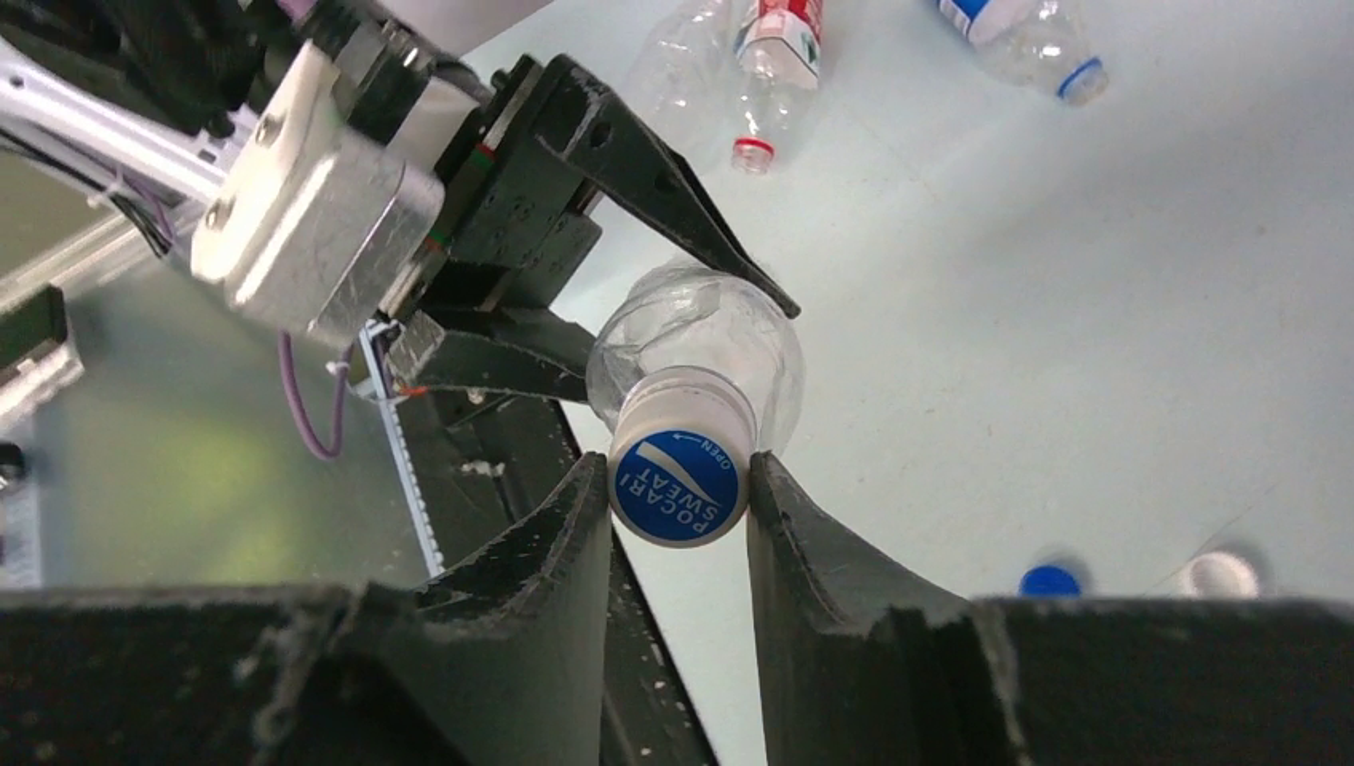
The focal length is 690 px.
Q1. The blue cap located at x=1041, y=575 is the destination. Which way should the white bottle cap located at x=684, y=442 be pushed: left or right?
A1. Right

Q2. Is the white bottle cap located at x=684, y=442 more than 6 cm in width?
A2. No

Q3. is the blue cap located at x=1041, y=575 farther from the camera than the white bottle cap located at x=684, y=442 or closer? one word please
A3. Farther

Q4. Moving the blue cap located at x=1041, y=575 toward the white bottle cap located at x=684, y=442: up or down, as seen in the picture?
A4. Up

